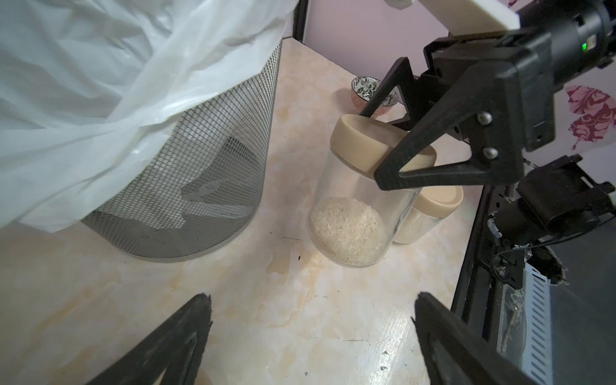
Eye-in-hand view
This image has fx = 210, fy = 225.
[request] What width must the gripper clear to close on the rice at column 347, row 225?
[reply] 6.7 cm
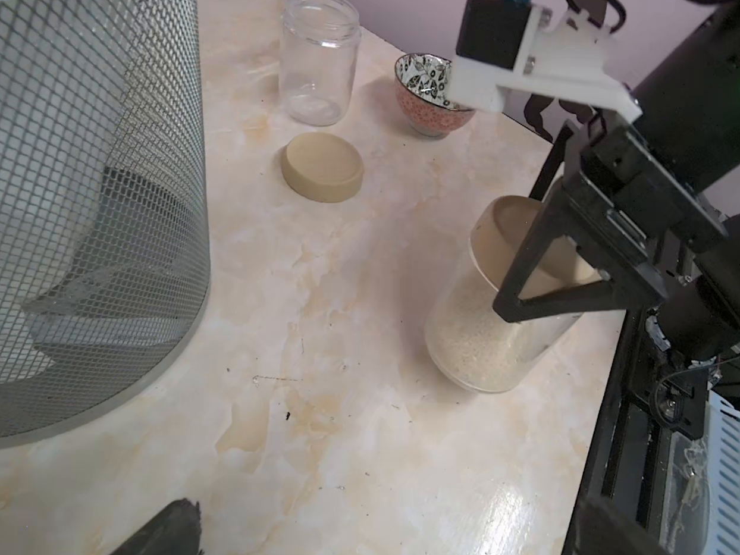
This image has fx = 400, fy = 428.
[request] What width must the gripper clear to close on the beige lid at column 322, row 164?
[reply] 8.0 cm
